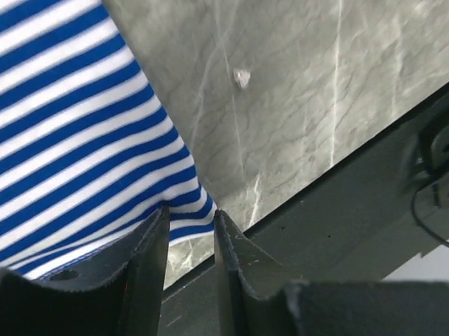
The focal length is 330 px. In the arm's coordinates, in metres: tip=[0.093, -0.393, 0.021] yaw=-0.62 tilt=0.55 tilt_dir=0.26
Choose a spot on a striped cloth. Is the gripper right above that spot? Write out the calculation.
Striped cloth: at (59, 149)
Going straight down, the gripper lands at: (187, 209)
Error right in the image ≈ -0.049 m
Error up in the image ≈ 0.036 m
Image right, in the arm's axes = (cos(yaw), sin(yaw)) = (cos(-0.62), sin(-0.62)) = (0.814, -0.581)
Image up, in the arm's axes = (-sin(yaw), cos(yaw)) = (0.581, 0.814)
Move = error right × image right + error up × image up = -0.049 × (0.814, -0.581) + 0.036 × (0.581, 0.814) = (-0.019, 0.058) m
Target = tip + move = (0.093, -0.393) + (-0.019, 0.058) = (0.074, -0.335) m
Distance to move = √((-0.019)² + 0.058²) = 0.061 m
Lined up (within 0.02 m)? 0.061 ≥ 0.02, so no
